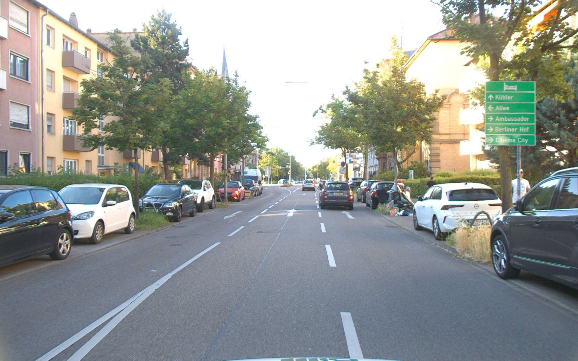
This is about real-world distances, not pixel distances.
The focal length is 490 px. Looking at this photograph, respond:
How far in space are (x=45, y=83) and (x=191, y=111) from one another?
9.70 metres

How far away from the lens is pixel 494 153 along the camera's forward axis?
19.0m

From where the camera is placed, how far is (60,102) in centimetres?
3330

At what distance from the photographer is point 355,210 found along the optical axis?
2550 centimetres

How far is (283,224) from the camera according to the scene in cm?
1683

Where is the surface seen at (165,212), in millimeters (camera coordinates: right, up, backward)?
(-4911, -1290, -18652)

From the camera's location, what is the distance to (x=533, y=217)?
6.92 meters

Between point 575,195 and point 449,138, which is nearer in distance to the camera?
point 575,195

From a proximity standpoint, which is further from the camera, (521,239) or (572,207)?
(521,239)

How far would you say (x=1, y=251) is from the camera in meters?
7.93

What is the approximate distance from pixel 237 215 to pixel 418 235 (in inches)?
407

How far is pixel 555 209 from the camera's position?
21.1 feet

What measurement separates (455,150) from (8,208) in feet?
157

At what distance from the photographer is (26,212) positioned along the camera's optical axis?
908 cm

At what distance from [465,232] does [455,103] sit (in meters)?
43.5

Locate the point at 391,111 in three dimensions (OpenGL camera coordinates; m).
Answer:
(4.59, 2.94, -22.77)

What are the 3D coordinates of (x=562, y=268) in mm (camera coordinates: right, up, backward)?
(3415, -1097, -6168)

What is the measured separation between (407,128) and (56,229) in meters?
19.1

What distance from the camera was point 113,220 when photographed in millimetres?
13466

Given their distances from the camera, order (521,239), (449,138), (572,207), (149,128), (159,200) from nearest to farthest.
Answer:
(572,207)
(521,239)
(149,128)
(159,200)
(449,138)

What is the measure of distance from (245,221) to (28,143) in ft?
60.2

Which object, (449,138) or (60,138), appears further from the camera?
(449,138)

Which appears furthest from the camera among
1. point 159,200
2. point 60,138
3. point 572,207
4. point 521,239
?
point 60,138
